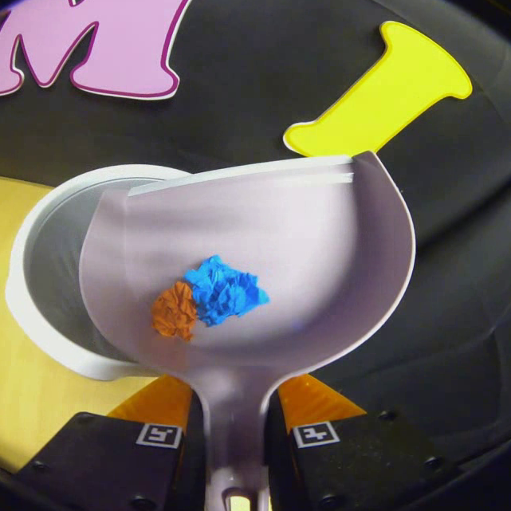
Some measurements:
Query: Want the orange wad near column 174, row 310 closer to the image centre? Push it from which side, left or right?
Result: Left
Query: If the pale dustpan were nudged slightly to the right in the image, would the gap between it and the orange wad near column 174, row 310 in the photo shrink?
Result: No
Query: If this photo were rotated 180 degrees, which would then sit nearer the top edge, the pale dustpan or the orange wad near column 174, row 310?
Result: The orange wad
